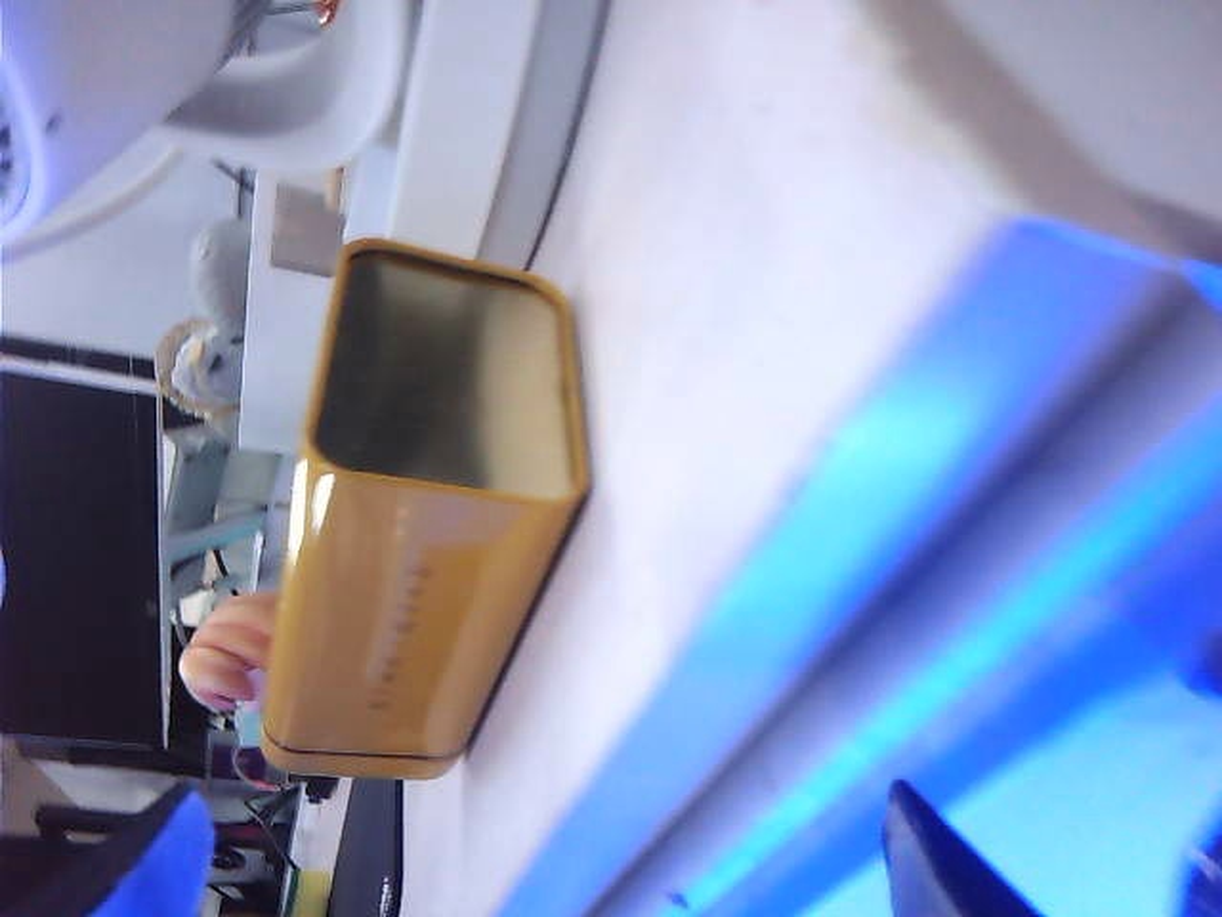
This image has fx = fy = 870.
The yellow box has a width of 0.06 metres.
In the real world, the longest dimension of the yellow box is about 0.15 metres.
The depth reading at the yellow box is 0.18 metres.
